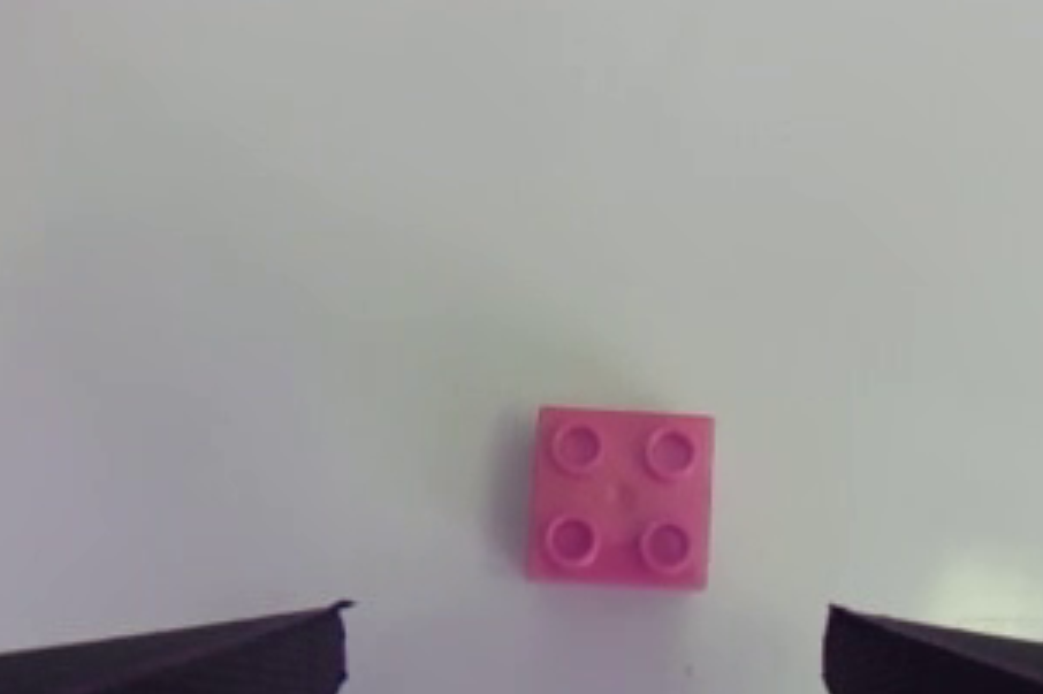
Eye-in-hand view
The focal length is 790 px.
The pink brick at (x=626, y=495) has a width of 3.2 cm.
